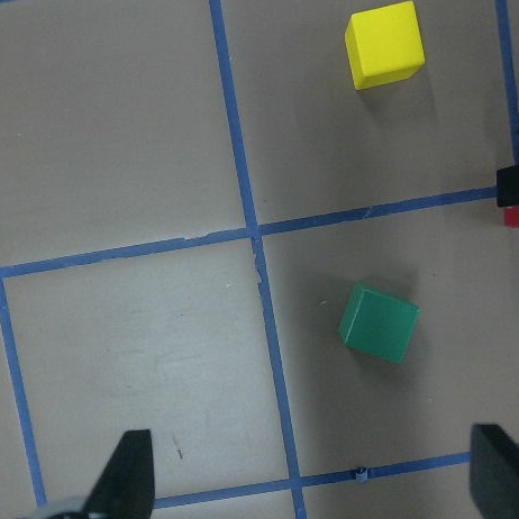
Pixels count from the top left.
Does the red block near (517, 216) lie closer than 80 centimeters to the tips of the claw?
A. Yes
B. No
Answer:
A. Yes
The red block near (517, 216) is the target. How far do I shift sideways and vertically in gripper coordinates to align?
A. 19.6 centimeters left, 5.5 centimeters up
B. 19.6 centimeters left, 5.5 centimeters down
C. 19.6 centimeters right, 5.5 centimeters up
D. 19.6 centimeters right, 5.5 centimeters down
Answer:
C. 19.6 centimeters right, 5.5 centimeters up
